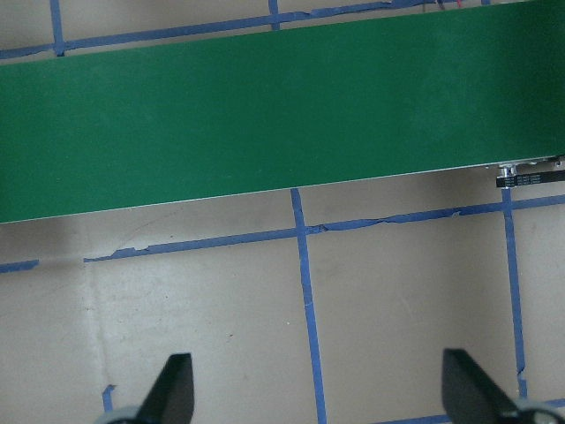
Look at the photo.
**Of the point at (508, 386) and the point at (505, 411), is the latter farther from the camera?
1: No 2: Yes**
1

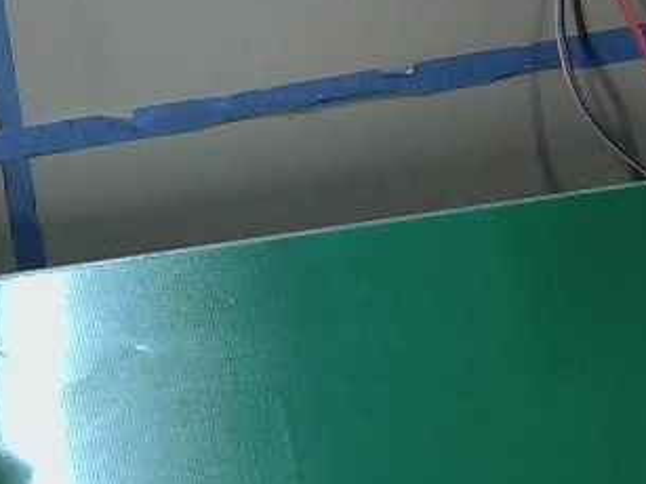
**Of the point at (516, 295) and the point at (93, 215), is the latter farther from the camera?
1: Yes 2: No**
1

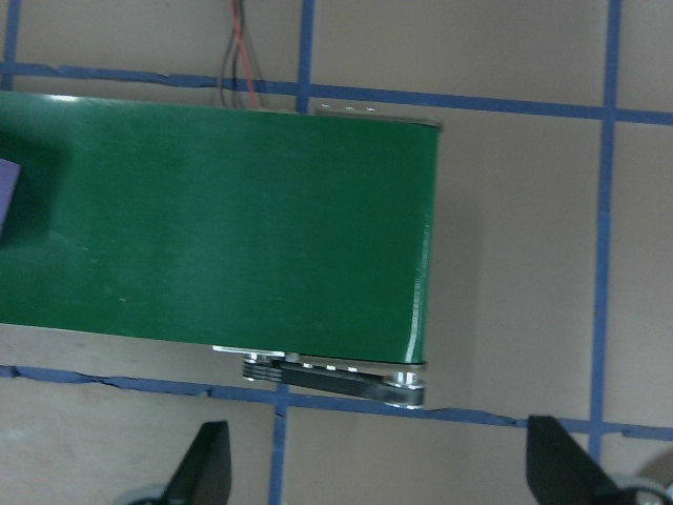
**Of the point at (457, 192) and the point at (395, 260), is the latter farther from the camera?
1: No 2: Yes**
1

